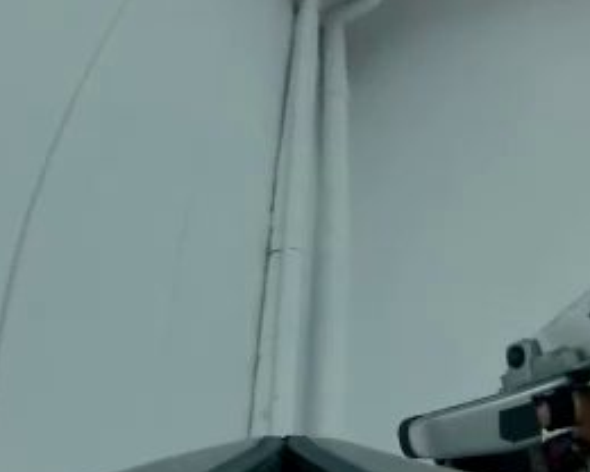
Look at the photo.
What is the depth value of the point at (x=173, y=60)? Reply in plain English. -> It's 69.8 centimeters away.
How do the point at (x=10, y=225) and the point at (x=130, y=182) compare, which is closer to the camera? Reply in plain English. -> The point at (x=10, y=225) is closer to the camera.
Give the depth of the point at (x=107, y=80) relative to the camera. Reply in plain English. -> I'd estimate 55.5 centimeters.
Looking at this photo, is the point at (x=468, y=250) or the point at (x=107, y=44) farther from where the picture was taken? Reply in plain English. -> That's the point at (x=468, y=250).
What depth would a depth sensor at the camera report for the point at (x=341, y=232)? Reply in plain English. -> The point at (x=341, y=232) sits about 103.7 centimeters away.
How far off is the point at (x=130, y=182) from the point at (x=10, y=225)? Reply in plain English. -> Straight line: 21.8 centimeters.
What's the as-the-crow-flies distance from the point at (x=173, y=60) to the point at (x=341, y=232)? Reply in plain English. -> Somewhere around 65.0 centimeters.
